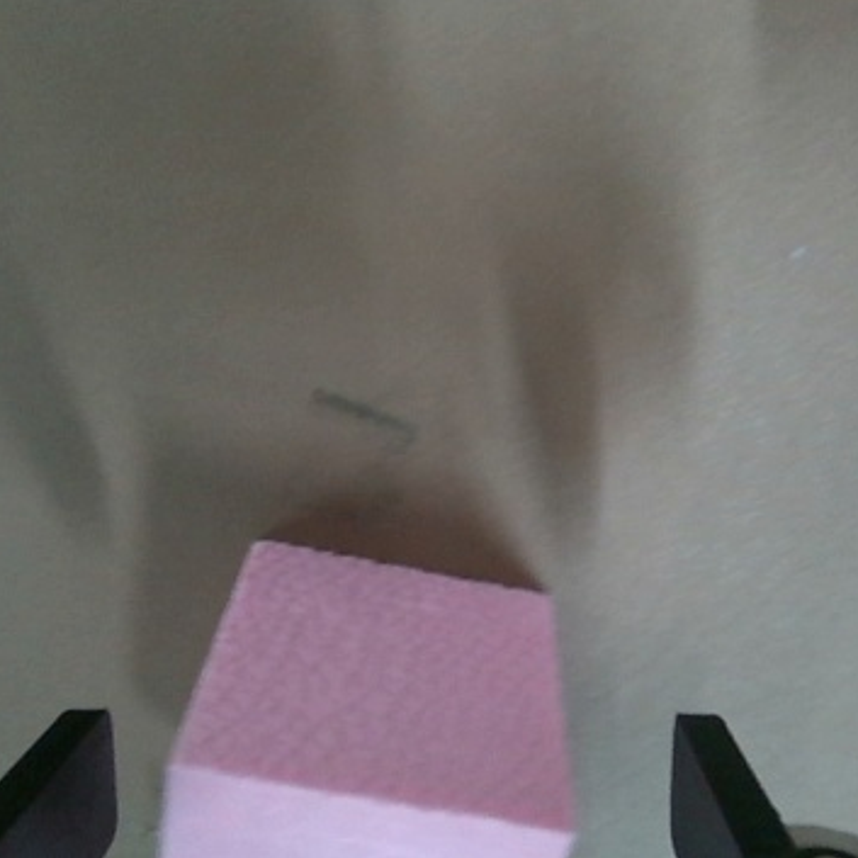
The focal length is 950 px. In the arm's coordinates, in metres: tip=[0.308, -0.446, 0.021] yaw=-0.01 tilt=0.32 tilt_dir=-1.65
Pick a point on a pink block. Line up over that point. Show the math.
Pink block: at (373, 793)
Going straight down, the gripper lands at: (393, 767)
Offset right in the image ≈ 0.001 m
Offset up in the image ≈ 0.022 m (measured parallel to the ground, though from here the point appears below the landing spot)
Image right, in the arm's axes = (cos(yaw), sin(yaw)) = (cos(-0.01), sin(-0.01)) = (1.000, -0.010)
Image up, in the arm's axes = (-sin(yaw), cos(yaw)) = (0.010, 1.000)
Move = offset right × image right + offset up × image up = 0.001 × (1.000, -0.010) + 0.022 × (0.010, 1.000) = (0.001, 0.022) m
Goal = tip + move = (0.308, -0.446) + (0.001, 0.022) = (0.309, -0.424) m
Distance to move = √(0.001² + 0.022²) = 0.022 m
Lined up before moving (within 0.02 m)? 0.022 ≥ 0.02, so no
